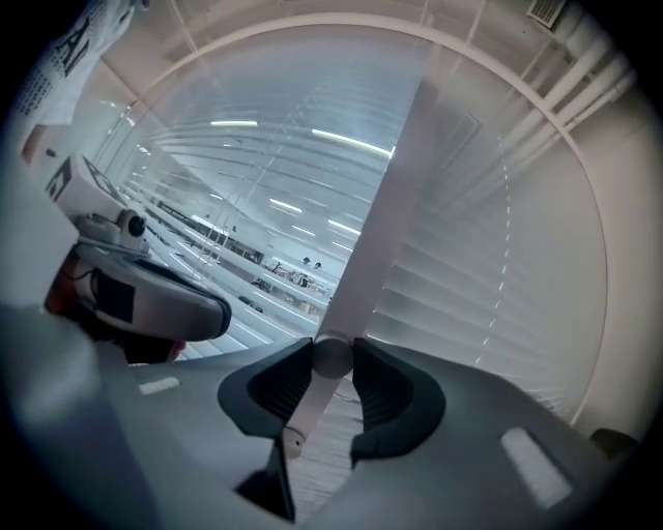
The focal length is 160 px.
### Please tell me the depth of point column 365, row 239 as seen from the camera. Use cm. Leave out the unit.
11.7

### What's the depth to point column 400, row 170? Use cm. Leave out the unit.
12.2

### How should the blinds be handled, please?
Please move them gently, as the thin slats could bend and the cords could tangle.

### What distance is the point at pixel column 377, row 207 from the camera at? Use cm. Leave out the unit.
11.7

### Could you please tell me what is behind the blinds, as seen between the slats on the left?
A large indoor room with bright ceiling lights is behind the blinds.

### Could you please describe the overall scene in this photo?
A wide, fisheye view shows a gripper with two black jaws in front of a window covered by pale horizontal blinds. Through the slats on the left, a large indoor space with bright linear ceiling lights is visible. Another grey device with a small dark lens on top is at the left.

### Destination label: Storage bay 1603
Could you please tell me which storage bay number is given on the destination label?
The destination label gives storage bay 1603.

